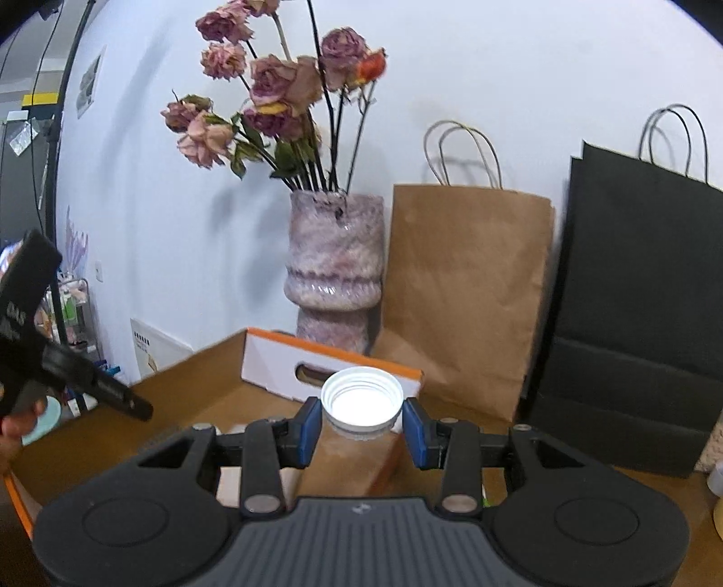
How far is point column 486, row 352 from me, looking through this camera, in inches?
~14.9 in

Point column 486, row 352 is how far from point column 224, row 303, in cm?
~57.3 cm

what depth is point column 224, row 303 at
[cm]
~71.3 cm

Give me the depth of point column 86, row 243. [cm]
~118.3 cm

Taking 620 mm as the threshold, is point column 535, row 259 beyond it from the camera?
no

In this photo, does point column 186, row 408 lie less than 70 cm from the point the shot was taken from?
yes

